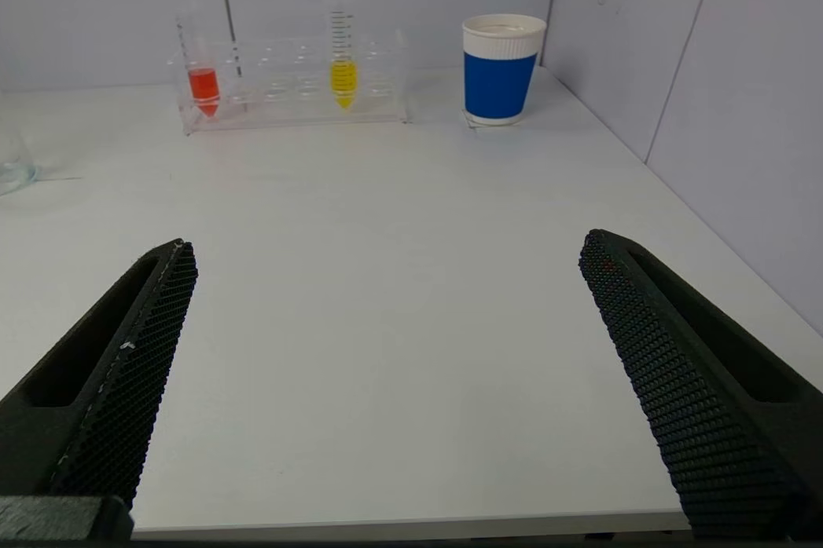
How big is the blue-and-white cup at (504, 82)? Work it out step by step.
Real size ≈ 10.9 cm
Opposite edges: (504, 14), (504, 124)
Apparent size = 124 − 14 = 110 px
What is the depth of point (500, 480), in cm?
22.8
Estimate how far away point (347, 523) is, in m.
0.21
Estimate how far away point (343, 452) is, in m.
0.24
